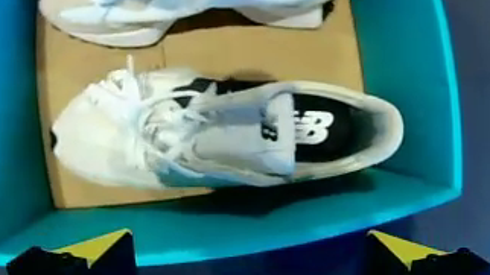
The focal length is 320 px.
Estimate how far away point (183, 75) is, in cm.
27.1
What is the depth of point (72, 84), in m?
0.290
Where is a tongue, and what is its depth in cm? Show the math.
Position in the image: (251, 137)
Endpoints: (200, 133), (294, 133)
Size in pixels = 294 - 200 = 94 px
Physical size ≈ 6.3 cm
Distance = focal length × physical size / size in pixels = 320 × 6.3 / 94 = 21.4 cm
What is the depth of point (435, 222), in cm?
36.4
